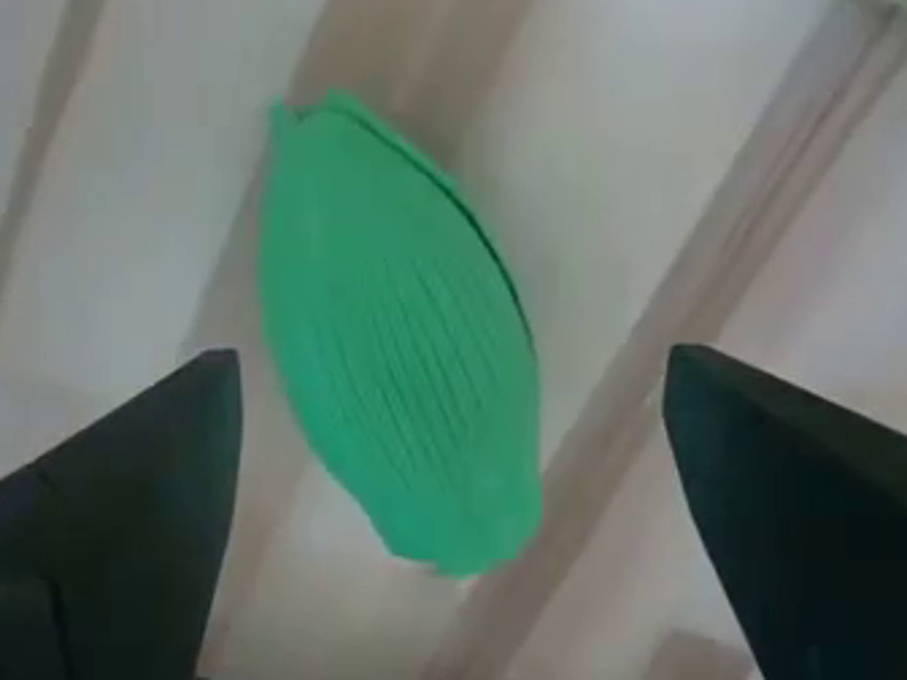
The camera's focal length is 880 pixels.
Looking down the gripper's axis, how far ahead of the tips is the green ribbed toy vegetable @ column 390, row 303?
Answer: Roughly 0.042 m ahead of the tips.
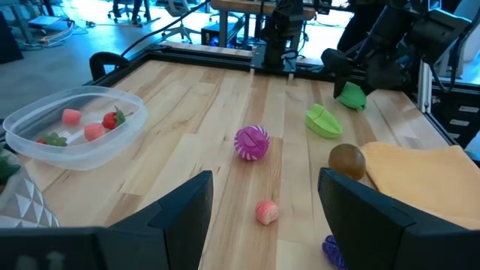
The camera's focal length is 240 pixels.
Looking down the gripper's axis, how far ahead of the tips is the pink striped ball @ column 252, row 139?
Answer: Roughly 0.249 m ahead of the tips.
